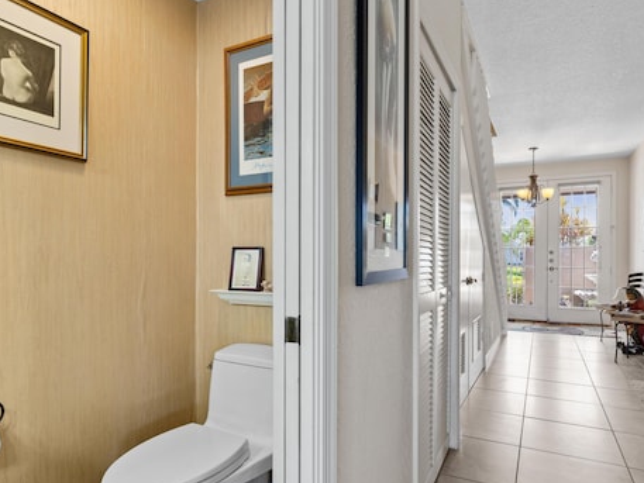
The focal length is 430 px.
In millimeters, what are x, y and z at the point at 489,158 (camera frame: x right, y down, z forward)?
(1532, -755, 3872)

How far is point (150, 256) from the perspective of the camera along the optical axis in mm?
2147

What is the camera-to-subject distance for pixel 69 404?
1789 mm

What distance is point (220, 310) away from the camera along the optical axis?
2.30 m

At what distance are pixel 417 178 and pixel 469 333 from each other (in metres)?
2.07

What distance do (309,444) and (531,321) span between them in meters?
6.69

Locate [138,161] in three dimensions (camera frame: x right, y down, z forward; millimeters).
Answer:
(-886, -388, 2106)

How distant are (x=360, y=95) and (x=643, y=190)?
19.3 feet

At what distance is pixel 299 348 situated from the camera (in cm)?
97

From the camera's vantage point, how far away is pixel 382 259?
1233 millimetres

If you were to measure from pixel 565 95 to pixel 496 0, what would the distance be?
188 centimetres

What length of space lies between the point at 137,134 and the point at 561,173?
21.3 feet

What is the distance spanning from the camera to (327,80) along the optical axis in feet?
3.16

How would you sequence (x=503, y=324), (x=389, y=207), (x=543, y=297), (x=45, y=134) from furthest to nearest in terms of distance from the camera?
(x=543, y=297), (x=503, y=324), (x=45, y=134), (x=389, y=207)

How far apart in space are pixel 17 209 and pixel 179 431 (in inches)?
42.8

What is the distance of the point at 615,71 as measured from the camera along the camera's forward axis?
3532mm

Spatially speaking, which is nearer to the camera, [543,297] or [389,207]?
[389,207]

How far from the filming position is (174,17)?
2.30 m

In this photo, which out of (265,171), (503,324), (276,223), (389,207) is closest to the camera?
(276,223)

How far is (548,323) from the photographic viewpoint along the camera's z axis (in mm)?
6523

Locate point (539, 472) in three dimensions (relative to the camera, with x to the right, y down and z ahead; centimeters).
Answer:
(109, 116, 209)

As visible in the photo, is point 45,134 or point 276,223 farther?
point 45,134

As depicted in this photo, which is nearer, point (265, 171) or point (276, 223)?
point (276, 223)
